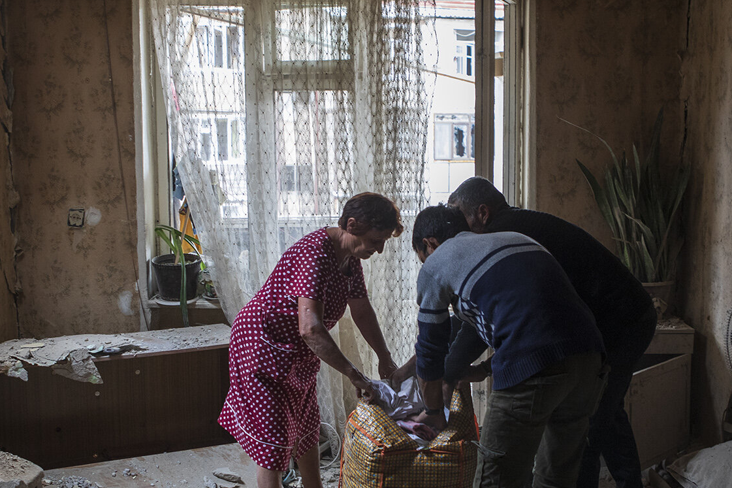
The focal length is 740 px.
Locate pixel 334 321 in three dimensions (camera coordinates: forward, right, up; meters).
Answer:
(2.96, -0.12, -0.31)

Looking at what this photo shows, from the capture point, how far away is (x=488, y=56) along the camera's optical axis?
4.08 metres

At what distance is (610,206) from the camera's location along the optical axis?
3.95 metres

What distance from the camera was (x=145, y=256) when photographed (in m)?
4.21

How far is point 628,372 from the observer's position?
2.82 m

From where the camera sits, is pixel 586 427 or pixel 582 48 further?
pixel 582 48

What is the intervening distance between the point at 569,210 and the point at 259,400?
2154 mm

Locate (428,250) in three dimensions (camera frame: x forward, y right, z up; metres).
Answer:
(2.63, 0.22, -0.02)

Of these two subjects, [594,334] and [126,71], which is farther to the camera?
[126,71]

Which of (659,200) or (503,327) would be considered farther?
(659,200)

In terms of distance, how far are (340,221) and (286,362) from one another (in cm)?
58

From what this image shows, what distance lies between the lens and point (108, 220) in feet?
13.6

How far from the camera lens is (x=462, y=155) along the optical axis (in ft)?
39.6

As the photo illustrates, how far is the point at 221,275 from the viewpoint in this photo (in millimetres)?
4027

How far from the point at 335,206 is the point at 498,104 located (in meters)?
1.81

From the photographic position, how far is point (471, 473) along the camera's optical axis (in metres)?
2.66

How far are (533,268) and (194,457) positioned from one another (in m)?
2.33

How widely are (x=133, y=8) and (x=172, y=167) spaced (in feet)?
2.96

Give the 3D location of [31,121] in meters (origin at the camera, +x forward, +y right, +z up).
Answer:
(4.12, -1.84, 0.67)

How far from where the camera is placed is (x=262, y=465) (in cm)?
282

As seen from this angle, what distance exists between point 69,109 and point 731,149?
3.43m
